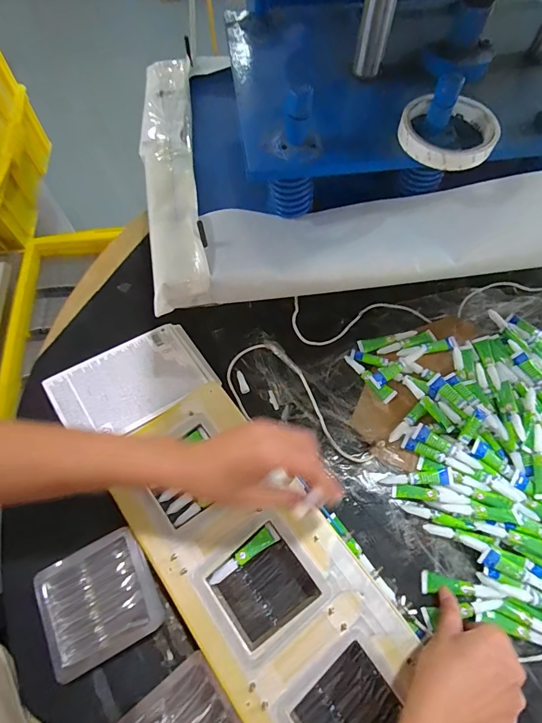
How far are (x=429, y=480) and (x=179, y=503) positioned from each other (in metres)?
0.287

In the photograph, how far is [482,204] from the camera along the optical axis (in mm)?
394

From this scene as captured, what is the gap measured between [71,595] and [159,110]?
58.6 centimetres

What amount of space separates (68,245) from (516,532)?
37.57 inches

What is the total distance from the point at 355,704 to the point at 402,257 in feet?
1.423

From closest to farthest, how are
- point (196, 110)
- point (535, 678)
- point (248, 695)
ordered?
point (248, 695), point (535, 678), point (196, 110)

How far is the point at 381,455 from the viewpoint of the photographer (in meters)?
0.472

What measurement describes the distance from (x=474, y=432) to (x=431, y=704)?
0.270 m

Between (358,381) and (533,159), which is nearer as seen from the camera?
(533,159)

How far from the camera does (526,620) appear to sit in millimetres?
394

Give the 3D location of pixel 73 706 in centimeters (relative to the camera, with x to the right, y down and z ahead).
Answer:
(-19.5, 34.0, 37.8)

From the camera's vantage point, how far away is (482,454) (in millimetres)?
446

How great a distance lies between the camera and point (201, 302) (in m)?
0.425

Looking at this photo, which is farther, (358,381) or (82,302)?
(82,302)

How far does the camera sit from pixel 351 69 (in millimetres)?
412

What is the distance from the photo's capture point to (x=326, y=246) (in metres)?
0.403

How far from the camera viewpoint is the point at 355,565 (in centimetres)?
39.7

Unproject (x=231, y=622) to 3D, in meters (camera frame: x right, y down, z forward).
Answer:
(-0.039, 0.259, 0.380)

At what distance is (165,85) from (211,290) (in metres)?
0.323

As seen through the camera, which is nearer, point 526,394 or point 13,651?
point 13,651

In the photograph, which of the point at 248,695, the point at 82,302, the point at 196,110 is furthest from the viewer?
the point at 82,302

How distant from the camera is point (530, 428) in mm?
453

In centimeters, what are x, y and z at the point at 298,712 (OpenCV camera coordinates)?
(2.5, 32.1, 35.1)
